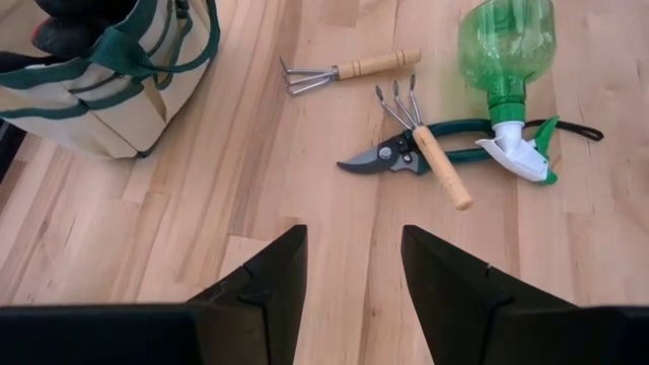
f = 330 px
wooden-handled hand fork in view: yes
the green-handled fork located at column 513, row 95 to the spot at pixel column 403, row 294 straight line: no green-handled fork in view
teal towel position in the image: can't see any teal towel
